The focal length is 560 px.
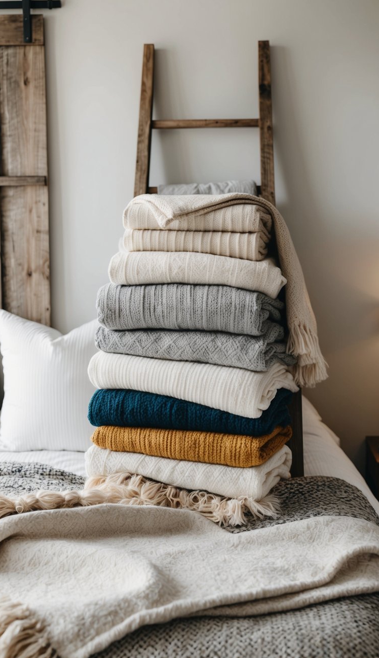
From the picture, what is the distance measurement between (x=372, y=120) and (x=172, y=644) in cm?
159

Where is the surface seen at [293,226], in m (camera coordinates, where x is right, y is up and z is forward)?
(0.33, 0.33, 1.78)

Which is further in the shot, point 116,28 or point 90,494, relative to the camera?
point 116,28

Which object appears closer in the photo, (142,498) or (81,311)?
(142,498)

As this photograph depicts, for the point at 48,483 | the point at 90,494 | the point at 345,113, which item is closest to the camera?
the point at 90,494

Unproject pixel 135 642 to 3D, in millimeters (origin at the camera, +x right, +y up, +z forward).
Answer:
(-61, -351, 630)

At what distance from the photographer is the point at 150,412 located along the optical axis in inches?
39.5

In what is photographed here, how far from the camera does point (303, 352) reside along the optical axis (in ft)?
3.42

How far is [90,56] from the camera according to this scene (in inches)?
71.9

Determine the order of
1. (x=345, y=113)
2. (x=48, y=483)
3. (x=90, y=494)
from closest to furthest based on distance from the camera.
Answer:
(x=90, y=494) → (x=48, y=483) → (x=345, y=113)

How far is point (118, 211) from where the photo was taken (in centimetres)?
187

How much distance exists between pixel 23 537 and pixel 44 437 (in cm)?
85

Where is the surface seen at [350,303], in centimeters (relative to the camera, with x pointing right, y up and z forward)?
(52, 8, 181)

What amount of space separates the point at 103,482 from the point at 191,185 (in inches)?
38.3

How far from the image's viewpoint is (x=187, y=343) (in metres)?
0.99

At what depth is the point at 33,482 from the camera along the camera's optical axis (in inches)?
44.5

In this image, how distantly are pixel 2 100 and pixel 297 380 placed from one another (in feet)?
4.66

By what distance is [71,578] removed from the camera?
28.5 inches

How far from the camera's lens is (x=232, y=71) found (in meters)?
1.76

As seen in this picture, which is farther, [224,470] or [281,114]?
[281,114]

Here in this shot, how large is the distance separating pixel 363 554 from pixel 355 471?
2.13ft

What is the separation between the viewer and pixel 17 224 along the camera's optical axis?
1.91m

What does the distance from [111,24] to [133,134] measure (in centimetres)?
35
